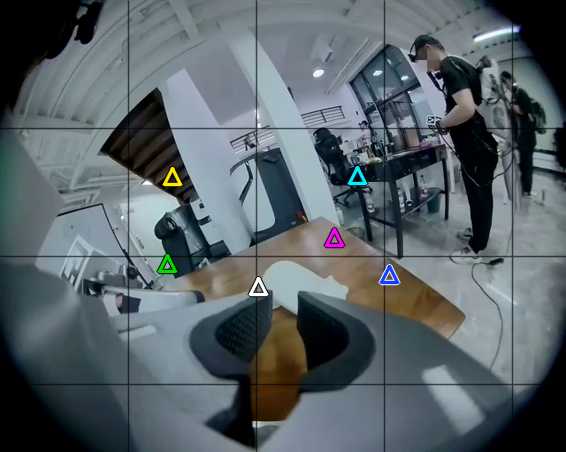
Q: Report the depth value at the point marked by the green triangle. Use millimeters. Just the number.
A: 2756
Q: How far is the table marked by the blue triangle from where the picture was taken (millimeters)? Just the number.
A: 208
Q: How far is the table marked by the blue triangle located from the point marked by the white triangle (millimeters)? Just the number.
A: 311
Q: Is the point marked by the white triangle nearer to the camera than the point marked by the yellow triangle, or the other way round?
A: point marked by the white triangle
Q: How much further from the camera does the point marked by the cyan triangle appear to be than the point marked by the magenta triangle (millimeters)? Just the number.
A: 673
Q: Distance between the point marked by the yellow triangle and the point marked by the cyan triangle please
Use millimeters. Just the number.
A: 3094
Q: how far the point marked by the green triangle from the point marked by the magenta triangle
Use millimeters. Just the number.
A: 4099
